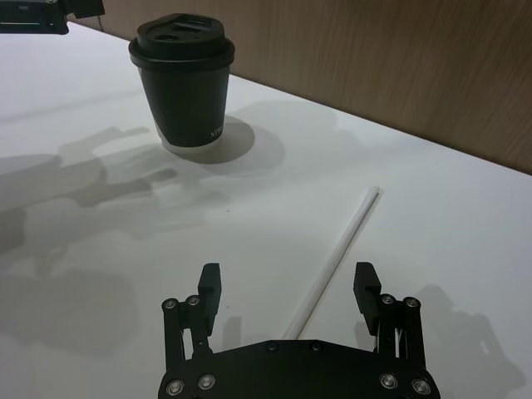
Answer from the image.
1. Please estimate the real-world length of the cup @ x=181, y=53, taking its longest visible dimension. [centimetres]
Best guess, 11.9 cm.
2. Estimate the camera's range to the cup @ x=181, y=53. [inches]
I'd say 9.8 in.
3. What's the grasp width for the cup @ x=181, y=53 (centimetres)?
Around 7.5 cm, I'd say.
